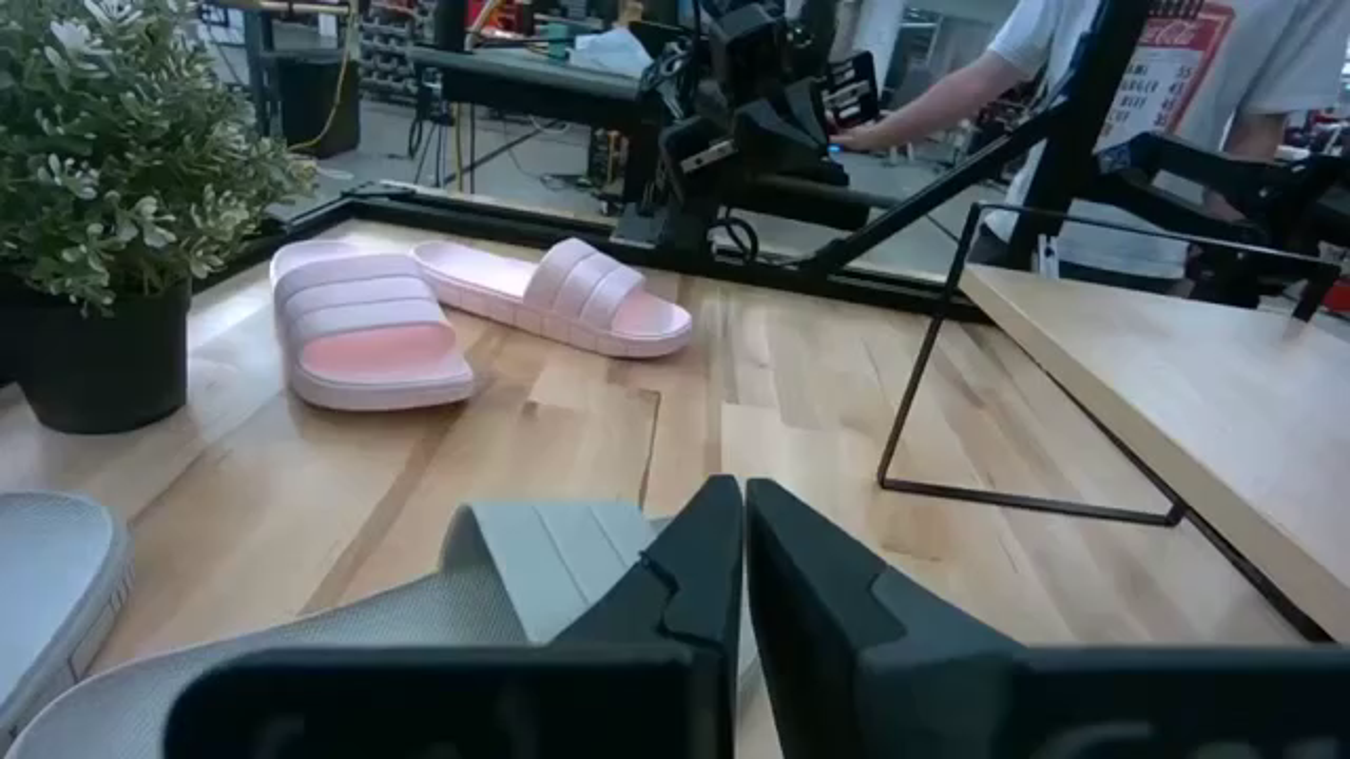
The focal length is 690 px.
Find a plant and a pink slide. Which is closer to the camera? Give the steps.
Plant: at (142, 178), depth ≈ 29.3 cm
Pink slide: at (574, 298), depth ≈ 52.9 cm
Comparison: 29.3 < 52.9
Answer: plant
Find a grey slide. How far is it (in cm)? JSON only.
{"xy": [583, 538], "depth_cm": 22.7}
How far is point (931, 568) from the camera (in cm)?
37.6
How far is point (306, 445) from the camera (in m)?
0.376
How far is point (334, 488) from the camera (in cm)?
35.1
